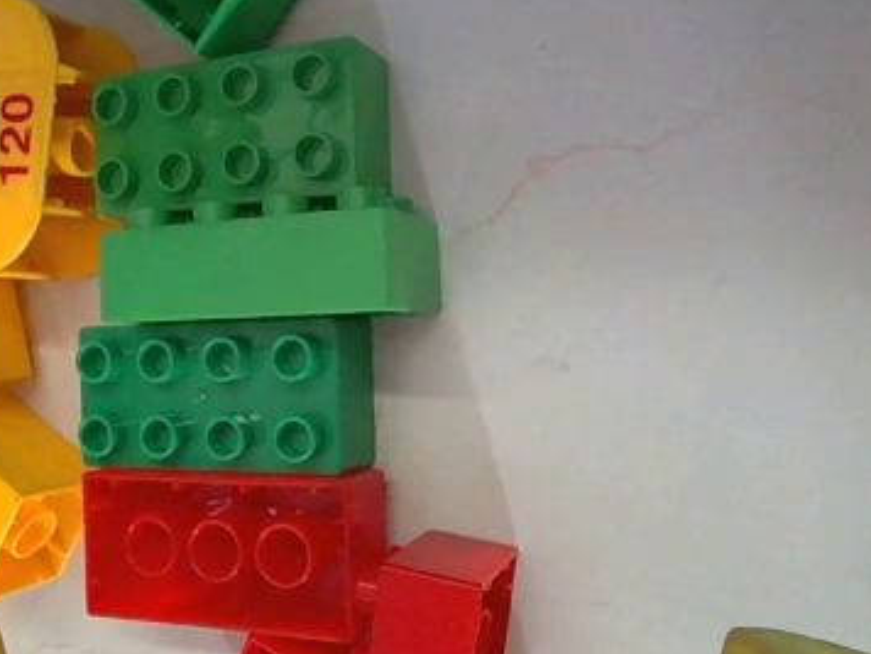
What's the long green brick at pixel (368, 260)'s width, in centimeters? 1.8 centimeters.
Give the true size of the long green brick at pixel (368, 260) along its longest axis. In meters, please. 0.069 meters.
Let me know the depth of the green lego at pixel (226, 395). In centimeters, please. 20.0 centimeters.
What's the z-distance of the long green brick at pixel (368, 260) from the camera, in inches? 6.9 inches.
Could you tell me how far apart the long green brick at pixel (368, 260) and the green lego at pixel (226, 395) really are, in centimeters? 4.6 centimeters.
